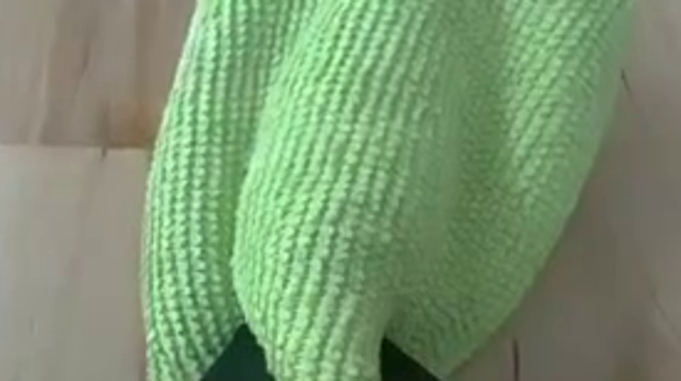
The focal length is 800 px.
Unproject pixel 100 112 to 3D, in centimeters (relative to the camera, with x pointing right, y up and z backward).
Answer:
(-4.4, 1.4, -14.5)

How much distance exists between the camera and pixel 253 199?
9.6 centimetres

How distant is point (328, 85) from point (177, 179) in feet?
0.07

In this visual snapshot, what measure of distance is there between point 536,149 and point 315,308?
0.04 meters

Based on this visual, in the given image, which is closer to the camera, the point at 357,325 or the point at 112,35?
the point at 357,325

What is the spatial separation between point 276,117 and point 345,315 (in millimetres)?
27

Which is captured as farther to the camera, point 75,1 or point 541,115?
point 75,1

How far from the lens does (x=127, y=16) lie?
15.6 cm

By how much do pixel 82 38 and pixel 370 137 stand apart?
0.08 meters

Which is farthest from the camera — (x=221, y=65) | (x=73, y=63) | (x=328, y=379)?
(x=73, y=63)

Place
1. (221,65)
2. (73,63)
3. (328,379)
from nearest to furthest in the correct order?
(328,379) < (221,65) < (73,63)

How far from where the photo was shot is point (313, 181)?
0.09 metres

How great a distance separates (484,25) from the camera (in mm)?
114

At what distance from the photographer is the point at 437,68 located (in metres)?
0.11

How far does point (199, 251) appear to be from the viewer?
9.7 cm

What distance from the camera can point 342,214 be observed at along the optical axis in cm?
9.2

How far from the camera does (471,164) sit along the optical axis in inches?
4.39

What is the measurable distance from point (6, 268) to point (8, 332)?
0.037 feet

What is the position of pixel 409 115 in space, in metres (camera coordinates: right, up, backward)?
(0.008, 0.009, -0.100)

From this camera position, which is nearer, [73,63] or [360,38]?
[360,38]

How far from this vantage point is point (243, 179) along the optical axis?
0.10 meters

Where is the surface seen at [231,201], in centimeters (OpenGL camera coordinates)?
(-1.4, -0.1, -9.9)
